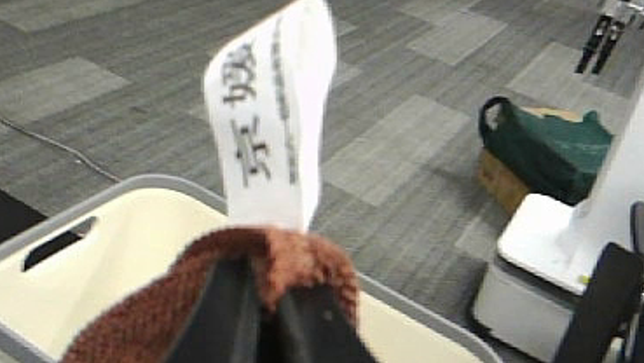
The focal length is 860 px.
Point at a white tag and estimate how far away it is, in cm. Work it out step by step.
Location: (267, 81)
Edge pixels: (206, 102), (324, 112)
Apparent size = sqrt((324 - 206)**2 + (112 - 102)**2) = 118 px
Actual size ~ 1.9 cm
Distance from the camera = focal length * actual size / apparent size = 860 * 1.9 / 118 = 13.8 cm
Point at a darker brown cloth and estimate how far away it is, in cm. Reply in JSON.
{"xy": [119, 349], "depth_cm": 12.0}
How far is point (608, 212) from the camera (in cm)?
203.6
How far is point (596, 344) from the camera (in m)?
1.391
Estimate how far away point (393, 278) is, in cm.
237.8
